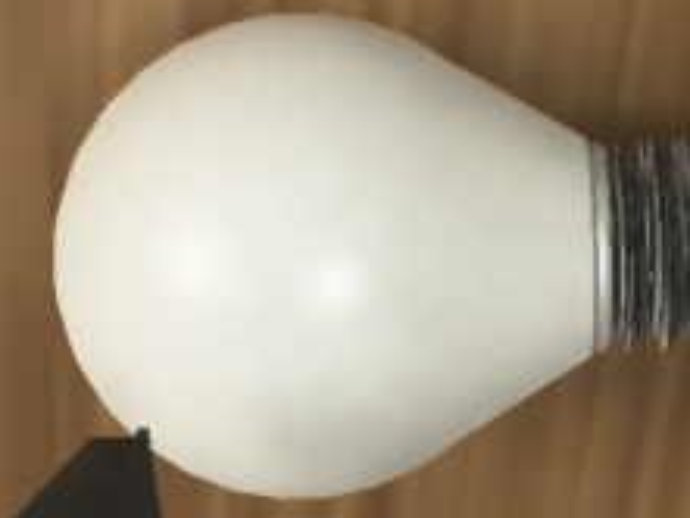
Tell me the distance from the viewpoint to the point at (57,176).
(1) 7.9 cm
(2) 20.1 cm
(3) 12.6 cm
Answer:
(2)
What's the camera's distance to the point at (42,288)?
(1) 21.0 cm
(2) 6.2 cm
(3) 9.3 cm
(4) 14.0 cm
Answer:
(1)
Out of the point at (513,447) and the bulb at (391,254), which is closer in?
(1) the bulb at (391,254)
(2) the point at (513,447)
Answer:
(1)
